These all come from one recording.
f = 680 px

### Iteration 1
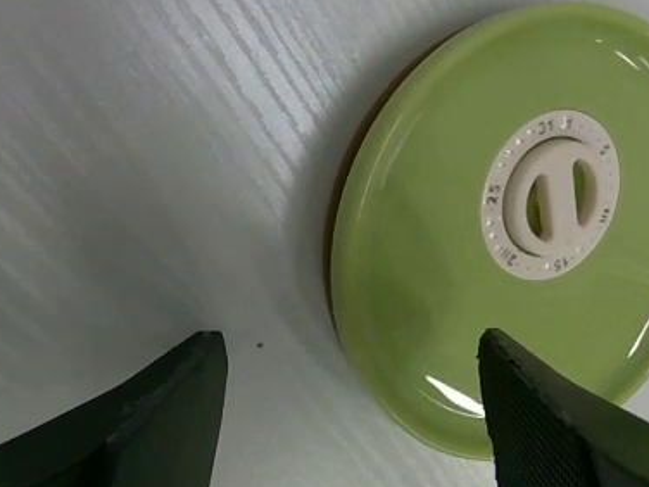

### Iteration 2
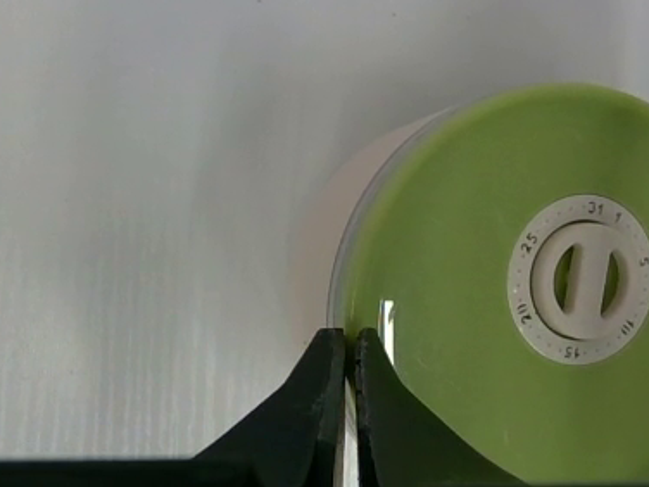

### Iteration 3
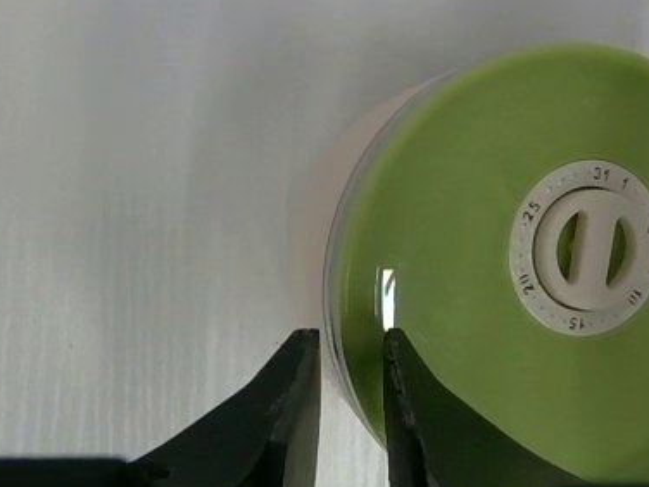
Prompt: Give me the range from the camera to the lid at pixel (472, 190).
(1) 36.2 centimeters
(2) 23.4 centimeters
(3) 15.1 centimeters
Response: 3

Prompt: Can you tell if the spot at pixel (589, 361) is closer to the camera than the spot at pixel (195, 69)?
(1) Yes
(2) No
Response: 1

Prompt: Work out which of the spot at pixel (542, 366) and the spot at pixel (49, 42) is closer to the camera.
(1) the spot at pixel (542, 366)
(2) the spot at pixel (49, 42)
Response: 1

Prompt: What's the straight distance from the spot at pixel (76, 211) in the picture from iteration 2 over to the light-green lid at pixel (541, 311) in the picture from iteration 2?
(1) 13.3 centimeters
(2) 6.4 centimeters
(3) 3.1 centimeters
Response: 1

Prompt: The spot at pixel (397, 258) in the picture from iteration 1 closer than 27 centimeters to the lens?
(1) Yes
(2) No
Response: 1

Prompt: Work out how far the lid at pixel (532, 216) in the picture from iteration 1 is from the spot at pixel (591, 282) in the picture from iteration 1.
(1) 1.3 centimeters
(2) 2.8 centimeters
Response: 2

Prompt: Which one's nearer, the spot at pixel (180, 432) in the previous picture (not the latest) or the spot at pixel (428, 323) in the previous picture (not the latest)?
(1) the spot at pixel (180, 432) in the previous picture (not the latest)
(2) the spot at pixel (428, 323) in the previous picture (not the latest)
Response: 2

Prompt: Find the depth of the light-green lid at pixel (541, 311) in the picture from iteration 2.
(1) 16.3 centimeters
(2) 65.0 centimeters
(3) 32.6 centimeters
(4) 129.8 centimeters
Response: 1

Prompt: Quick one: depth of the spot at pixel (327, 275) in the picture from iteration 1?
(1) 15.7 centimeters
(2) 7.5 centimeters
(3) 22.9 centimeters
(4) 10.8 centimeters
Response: 1

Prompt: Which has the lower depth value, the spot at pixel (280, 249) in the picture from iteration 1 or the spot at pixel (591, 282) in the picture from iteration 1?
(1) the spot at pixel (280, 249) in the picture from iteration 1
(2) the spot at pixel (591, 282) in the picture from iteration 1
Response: 1

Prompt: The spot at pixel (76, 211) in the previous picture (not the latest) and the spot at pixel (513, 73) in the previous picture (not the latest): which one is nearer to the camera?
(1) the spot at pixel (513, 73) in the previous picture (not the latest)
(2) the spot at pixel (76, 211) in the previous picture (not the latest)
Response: 2

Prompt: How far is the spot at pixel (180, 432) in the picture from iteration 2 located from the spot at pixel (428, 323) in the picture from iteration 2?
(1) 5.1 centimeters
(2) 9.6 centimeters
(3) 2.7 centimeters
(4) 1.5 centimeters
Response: 2

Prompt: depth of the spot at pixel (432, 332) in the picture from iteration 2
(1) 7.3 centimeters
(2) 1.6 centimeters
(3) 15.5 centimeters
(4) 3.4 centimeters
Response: 3

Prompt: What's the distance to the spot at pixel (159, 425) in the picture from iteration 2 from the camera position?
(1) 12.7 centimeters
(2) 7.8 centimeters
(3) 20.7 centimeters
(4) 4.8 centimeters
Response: 3

